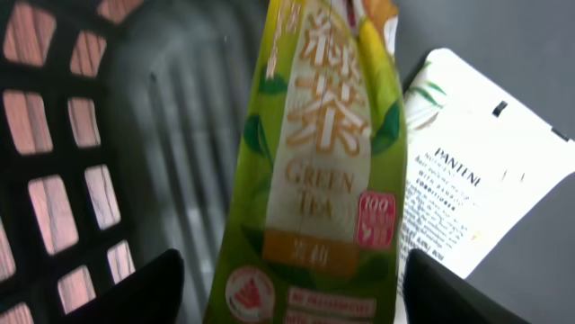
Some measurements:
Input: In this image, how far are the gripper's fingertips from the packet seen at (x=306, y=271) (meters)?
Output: About 0.016m
